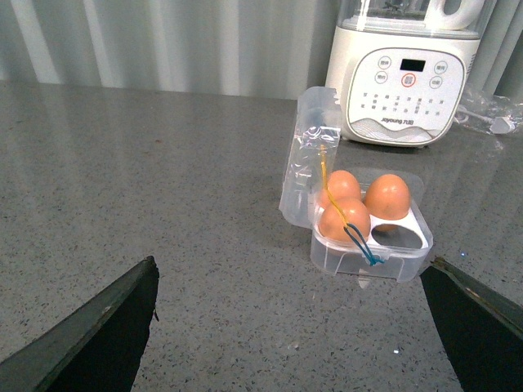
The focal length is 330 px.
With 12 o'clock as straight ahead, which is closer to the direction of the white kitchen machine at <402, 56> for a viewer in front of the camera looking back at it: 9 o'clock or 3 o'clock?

9 o'clock

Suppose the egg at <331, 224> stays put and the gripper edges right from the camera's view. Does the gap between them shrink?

yes

